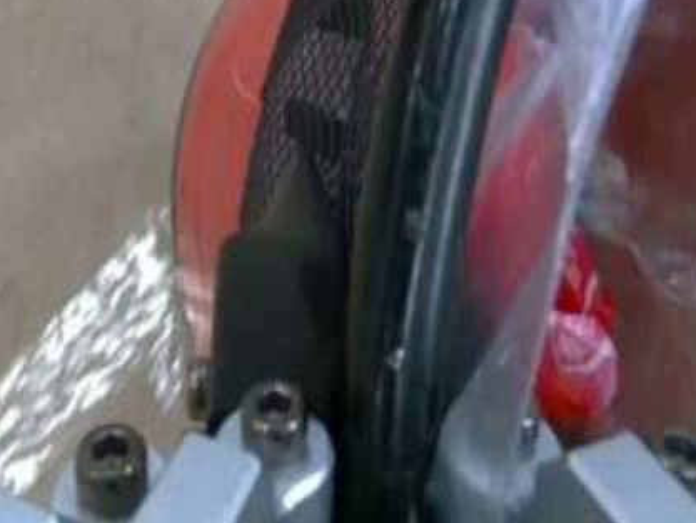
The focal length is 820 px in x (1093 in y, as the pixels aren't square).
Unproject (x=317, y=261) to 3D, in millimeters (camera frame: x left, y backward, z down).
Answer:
(5, -119, 0)

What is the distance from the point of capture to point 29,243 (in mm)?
394

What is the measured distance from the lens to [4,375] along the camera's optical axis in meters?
0.383

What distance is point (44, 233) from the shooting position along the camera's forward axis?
39.6cm

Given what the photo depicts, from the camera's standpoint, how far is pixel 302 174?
13.4 centimetres

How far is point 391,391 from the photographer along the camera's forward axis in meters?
0.101

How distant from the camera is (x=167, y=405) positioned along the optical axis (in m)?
0.407

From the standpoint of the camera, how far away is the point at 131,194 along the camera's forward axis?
410mm

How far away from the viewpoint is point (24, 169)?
397 mm

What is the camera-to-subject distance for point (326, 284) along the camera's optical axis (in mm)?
116
